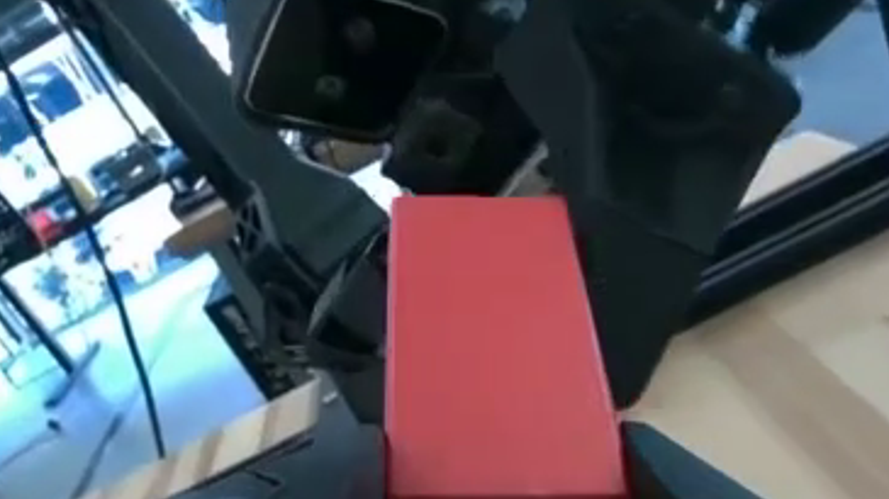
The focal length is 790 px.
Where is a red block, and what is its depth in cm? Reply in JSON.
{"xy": [500, 419], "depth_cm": 9.6}
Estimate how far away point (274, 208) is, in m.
0.426
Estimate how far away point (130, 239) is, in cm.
430.8
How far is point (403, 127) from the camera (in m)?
0.209
